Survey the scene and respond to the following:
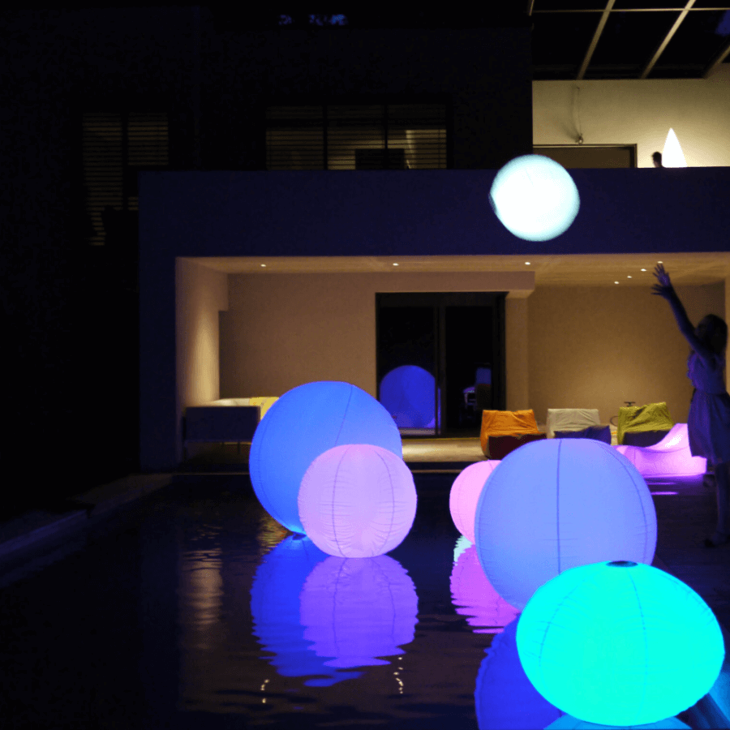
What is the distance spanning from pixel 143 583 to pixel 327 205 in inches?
237

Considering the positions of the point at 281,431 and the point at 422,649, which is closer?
the point at 422,649

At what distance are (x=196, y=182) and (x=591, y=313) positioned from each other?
813cm

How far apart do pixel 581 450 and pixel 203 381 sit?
8138mm

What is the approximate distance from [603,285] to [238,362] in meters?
6.96

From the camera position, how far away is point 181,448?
9445mm

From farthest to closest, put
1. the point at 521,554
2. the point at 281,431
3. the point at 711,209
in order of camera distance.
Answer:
the point at 711,209
the point at 281,431
the point at 521,554

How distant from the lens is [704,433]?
4555mm

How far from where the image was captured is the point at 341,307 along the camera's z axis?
1242 cm

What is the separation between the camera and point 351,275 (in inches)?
489

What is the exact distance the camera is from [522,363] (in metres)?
13.0

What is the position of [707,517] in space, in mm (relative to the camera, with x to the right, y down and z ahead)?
(2838, 1259, 6012)

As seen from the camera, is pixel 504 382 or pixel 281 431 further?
pixel 504 382

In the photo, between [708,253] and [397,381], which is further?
[397,381]

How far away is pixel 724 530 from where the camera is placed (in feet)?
15.5

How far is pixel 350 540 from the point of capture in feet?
15.2

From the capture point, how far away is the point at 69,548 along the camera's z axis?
545 cm

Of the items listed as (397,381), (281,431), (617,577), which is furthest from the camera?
(397,381)

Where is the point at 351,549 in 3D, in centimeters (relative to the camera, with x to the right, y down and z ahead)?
(-9, 119, 470)

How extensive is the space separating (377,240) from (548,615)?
24.1 ft

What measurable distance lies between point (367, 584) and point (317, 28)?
10373 millimetres

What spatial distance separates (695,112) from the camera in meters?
14.0

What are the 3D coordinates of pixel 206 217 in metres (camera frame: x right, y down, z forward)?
(-2.06, -1.91, 9.41)
